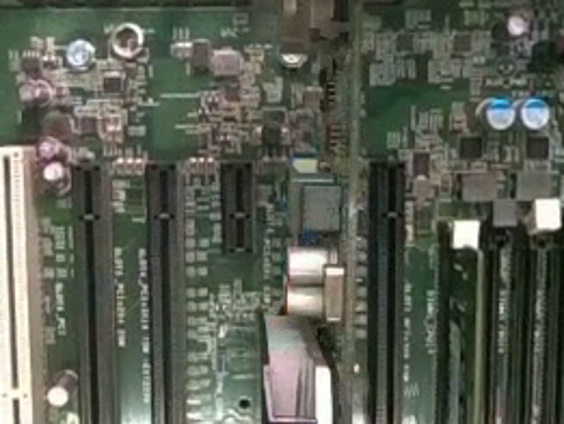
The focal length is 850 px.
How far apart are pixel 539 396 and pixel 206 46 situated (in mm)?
137

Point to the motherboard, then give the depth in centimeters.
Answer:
(223, 100), 23.6 centimeters

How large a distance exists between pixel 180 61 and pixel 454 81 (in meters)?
0.076

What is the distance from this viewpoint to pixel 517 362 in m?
0.242

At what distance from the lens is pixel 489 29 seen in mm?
236

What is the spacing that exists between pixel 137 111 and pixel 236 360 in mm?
75

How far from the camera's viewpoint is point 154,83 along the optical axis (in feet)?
0.773

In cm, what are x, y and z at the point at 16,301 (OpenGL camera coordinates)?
(-7.2, -2.4, -22.9)

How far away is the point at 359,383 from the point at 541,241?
0.064 m

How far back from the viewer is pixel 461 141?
0.777 ft

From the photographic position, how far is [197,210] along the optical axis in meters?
0.239

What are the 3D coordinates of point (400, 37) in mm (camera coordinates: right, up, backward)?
(32, 48, -234)

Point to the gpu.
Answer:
[297, 403]

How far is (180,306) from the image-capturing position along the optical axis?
0.788ft

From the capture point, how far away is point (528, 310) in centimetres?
23.8

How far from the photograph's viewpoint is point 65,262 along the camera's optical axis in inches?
9.37
